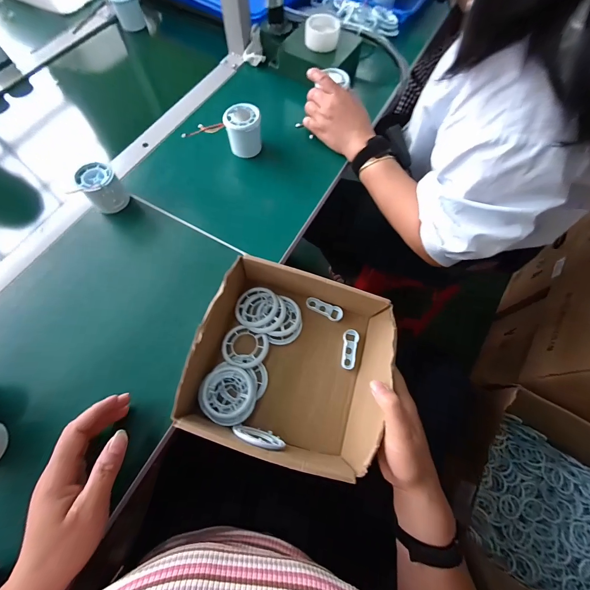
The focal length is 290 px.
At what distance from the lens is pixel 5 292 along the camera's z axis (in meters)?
0.39

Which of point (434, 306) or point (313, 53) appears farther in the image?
point (434, 306)

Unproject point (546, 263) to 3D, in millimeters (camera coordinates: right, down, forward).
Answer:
(878, -106, 1003)

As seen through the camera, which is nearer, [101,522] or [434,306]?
[101,522]

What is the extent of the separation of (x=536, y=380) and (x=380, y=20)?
891 millimetres

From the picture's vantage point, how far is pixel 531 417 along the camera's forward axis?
866mm

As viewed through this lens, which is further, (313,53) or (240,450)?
(313,53)

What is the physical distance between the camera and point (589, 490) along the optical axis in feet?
2.41

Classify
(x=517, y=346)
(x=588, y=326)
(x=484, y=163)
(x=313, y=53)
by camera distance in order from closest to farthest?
(x=484, y=163) → (x=313, y=53) → (x=588, y=326) → (x=517, y=346)

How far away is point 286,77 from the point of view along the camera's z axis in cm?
59.3

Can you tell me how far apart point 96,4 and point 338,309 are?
34.32 inches

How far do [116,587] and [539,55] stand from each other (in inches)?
22.73

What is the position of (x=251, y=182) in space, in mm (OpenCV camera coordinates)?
(-76, -198, 512)

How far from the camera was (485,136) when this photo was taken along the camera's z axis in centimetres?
32.4

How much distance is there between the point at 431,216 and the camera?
0.41 meters

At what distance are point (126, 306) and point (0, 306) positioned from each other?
0.17m

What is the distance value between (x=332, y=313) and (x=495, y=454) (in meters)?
0.76

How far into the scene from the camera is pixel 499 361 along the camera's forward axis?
37.38 inches

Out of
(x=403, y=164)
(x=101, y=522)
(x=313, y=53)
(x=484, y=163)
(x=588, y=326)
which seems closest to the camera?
(x=101, y=522)

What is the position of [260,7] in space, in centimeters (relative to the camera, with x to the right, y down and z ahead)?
(-6.6, -54.6, 55.4)

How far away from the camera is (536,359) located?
70.8cm

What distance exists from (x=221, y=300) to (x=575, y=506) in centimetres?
105.3

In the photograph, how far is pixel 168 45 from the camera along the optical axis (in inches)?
28.55
